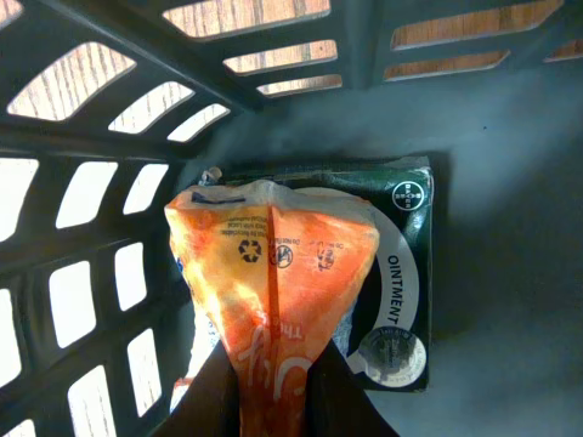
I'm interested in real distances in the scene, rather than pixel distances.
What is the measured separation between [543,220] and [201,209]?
0.325 ft

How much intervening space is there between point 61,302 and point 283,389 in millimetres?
57

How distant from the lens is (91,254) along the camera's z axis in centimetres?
9.9

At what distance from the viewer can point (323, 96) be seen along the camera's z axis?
120mm

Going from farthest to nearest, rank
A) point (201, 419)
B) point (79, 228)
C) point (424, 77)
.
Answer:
1. point (424, 77)
2. point (79, 228)
3. point (201, 419)

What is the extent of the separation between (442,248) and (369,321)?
35 millimetres

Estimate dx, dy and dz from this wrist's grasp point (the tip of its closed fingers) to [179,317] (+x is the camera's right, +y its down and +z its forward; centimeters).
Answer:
(-3.2, 0.1, 4.1)

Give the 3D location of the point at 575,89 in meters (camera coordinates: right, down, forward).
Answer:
(0.076, -0.035, 0.110)

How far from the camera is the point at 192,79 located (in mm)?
78

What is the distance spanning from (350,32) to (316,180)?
0.042 metres

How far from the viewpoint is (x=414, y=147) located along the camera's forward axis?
119mm

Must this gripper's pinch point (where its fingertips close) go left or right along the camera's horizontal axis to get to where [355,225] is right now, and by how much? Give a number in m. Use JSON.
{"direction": "right", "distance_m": 0.020}

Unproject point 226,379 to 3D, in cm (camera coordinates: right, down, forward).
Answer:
(-1.2, 3.0, 7.3)

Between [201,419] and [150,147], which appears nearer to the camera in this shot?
[201,419]

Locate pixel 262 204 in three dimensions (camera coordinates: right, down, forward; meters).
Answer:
(-0.006, -0.003, 0.081)

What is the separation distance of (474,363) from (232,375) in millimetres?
89

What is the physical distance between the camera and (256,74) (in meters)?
0.087

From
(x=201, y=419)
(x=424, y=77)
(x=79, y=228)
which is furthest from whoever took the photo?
(x=424, y=77)

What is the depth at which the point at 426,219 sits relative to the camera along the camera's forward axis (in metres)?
0.103

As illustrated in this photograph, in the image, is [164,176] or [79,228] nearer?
[79,228]

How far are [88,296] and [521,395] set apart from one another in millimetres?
134

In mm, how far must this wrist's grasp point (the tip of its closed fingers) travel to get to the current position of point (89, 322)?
47

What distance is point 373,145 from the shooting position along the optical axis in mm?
120

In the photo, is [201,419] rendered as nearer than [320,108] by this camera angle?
Yes

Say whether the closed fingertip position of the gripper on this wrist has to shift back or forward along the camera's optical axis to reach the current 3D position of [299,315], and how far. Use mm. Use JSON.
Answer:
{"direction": "back", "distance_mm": 19}

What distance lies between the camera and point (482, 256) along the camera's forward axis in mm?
123

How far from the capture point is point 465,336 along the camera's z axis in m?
0.128
